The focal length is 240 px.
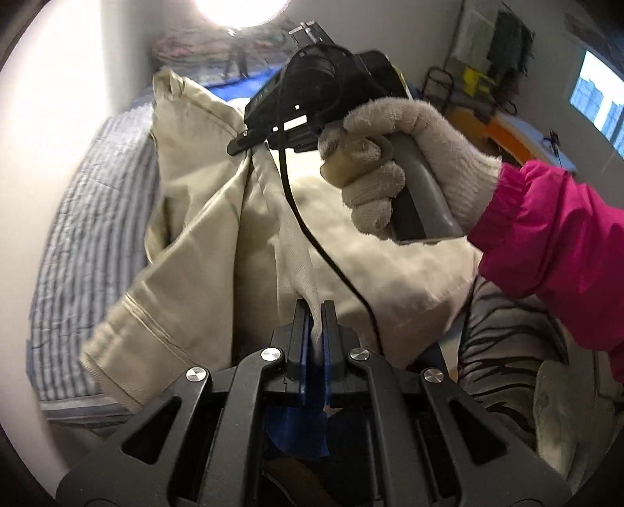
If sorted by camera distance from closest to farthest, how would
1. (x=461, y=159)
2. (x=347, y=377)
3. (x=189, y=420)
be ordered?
(x=189, y=420) → (x=347, y=377) → (x=461, y=159)

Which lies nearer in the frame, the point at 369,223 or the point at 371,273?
the point at 369,223

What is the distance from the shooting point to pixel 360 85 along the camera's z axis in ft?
0.40

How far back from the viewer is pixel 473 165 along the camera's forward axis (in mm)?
122

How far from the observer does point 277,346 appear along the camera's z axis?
8.5cm

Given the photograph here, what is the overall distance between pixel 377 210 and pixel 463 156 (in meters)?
0.07

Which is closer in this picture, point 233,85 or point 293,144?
point 293,144

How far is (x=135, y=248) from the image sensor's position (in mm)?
232

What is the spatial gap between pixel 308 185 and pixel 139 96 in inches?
37.26

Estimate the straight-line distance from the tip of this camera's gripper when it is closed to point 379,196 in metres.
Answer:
0.08

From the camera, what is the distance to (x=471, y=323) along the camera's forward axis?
0.760 ft

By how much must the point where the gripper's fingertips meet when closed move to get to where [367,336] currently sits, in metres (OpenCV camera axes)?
(0.052, 0.048, 0.083)

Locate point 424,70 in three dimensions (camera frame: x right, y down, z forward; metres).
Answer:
(1.068, -1.723, 1.662)

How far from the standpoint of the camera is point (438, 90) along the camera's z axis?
68.81 inches

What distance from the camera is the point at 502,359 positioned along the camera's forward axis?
0.17 metres

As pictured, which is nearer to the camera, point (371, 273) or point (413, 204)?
point (413, 204)

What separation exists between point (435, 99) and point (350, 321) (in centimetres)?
254.3

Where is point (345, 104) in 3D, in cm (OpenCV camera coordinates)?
(2.1, -9.5, 13.7)

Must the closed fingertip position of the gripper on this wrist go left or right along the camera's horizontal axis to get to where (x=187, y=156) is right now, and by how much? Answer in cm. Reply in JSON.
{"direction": "left", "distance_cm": 14.0}

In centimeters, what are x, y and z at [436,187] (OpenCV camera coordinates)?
(8.1, -4.1, 14.1)

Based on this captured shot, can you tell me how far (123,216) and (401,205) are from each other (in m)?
0.34

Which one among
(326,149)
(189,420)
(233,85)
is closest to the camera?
(189,420)

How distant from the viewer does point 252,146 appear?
201 millimetres

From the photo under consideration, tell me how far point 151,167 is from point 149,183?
0.156 ft

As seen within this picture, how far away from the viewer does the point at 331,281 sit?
9.46 inches

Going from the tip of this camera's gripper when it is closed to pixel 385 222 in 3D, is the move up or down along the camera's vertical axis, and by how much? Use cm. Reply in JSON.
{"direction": "up", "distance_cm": 5.2}

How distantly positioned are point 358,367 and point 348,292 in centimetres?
16.3
